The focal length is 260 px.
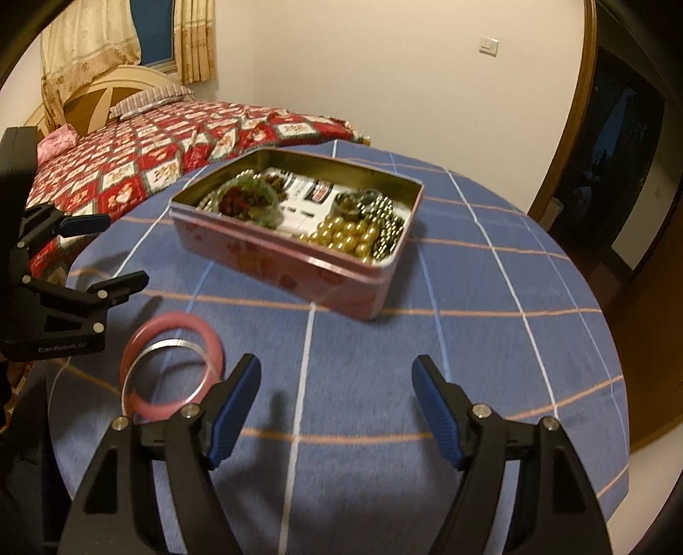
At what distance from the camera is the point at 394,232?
222 mm

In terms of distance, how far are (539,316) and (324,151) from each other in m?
0.365

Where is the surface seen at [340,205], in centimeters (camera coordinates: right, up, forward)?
(0.6, 7.5, 22.1)

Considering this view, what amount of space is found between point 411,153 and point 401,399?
1500 millimetres

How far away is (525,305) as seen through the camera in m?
0.196

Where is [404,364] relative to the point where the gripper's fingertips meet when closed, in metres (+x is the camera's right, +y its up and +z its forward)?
(0.044, -0.010, 0.028)

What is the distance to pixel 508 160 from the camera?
92.6 cm

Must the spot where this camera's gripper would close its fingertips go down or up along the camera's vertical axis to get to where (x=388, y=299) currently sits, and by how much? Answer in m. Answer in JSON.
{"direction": "up", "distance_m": 0.030}

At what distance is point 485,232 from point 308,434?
10.97 inches

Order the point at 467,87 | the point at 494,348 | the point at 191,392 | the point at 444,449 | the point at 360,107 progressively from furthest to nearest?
the point at 360,107 > the point at 467,87 > the point at 494,348 > the point at 191,392 > the point at 444,449

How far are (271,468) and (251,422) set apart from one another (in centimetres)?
2.9

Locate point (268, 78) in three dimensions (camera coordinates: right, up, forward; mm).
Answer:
(-575, 1857, 1673)

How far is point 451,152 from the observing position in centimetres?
113.0

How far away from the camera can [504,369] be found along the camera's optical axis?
15.4 cm

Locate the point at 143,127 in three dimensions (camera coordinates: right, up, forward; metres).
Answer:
(-0.792, 0.680, 0.701)

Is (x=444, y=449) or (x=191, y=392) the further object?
(x=191, y=392)

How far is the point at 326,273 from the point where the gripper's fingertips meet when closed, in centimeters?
5.6

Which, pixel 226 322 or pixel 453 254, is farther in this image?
pixel 453 254

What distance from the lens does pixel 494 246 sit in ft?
0.819

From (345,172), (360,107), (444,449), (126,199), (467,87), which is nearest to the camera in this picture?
(444,449)

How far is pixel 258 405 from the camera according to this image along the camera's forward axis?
0.437 ft

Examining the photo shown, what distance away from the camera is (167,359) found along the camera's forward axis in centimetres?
14.4

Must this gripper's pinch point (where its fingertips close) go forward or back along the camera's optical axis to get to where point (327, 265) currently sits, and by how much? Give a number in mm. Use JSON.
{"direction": "forward", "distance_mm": 27}

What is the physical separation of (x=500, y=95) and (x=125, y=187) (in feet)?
4.593

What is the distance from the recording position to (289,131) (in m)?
0.478

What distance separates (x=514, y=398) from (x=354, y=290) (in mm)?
136
